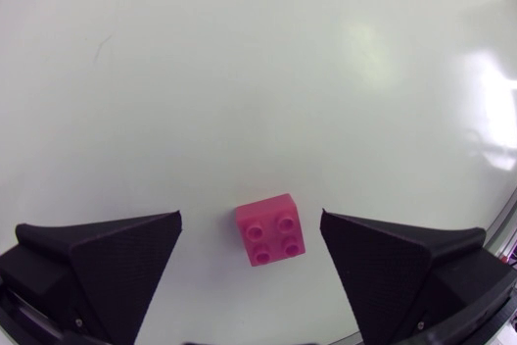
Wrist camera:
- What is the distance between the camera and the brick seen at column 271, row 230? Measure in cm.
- 11.0 cm
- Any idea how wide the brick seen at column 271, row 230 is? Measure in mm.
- 31 mm
